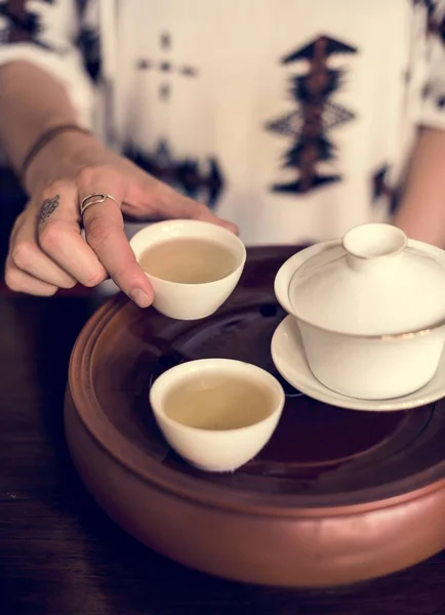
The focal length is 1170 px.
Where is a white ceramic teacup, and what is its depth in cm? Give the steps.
Position in the image: (211, 440)
Opposite edges: (151, 405), (276, 425)
Apparent span = √((276 - 151)² + (425 - 405)²) = 127 px
Actual span ≈ 5.9 cm
Distance = focal length × actual span / apparent span = 1170 × 5.9 / 127 = 54.4 cm
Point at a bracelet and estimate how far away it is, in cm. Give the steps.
Position in the image: (46, 141)
Opposite edges: (19, 171), (75, 124)
Apparent span = √((75 - 19)² + (171 - 124)²) = 73 px
Actual span ≈ 4.8 cm
Distance = focal length × actual span / apparent span = 1170 × 4.8 / 73 = 76.9 cm
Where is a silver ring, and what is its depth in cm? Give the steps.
Position in the image: (94, 201)
Opposite edges: (80, 205), (113, 197)
Apparent span = √((113 - 80)² + (205 - 197)²) = 34 px
Actual span ≈ 2.0 cm
Distance = focal length × actual span / apparent span = 1170 × 2.0 / 34 = 68.8 cm
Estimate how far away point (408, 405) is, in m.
0.575
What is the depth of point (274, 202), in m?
0.862
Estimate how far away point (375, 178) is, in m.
0.863
